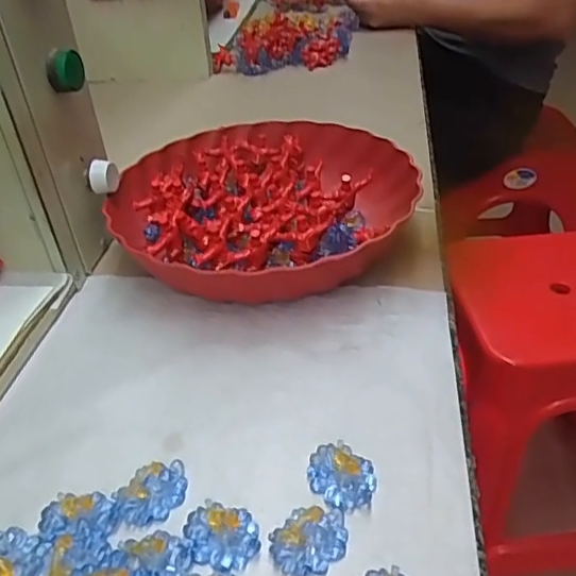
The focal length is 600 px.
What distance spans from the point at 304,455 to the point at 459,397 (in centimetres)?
9.7

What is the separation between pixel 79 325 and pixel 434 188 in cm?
32.4

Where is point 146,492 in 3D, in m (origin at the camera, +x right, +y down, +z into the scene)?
(-0.072, 0.104, 0.304)

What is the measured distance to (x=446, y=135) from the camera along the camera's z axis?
1.20m

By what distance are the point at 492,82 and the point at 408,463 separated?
2.987ft

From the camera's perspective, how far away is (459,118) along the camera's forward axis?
1.15m

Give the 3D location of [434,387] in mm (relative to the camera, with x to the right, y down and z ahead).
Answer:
(85, 58, 347)

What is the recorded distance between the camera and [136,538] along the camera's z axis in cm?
28.5

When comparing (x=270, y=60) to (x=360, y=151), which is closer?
(x=360, y=151)

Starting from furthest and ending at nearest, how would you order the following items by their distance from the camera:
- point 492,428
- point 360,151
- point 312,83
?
point 312,83, point 492,428, point 360,151

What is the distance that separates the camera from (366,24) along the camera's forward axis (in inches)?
37.75

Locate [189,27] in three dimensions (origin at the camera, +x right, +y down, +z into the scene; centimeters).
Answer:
(-12.9, -34.2, 78.6)

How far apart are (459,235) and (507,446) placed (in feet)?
1.95

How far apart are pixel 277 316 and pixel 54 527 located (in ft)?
0.61

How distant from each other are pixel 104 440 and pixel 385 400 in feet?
0.52

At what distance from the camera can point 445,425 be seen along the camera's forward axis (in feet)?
1.07

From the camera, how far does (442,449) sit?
0.31 m

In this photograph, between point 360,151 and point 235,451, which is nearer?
point 235,451

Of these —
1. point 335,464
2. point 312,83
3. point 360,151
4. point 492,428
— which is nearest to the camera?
point 335,464

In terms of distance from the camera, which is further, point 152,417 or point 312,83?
point 312,83

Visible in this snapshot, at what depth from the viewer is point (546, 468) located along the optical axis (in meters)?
1.22

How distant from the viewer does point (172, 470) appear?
0.31 meters

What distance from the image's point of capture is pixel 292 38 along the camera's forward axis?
0.84 m
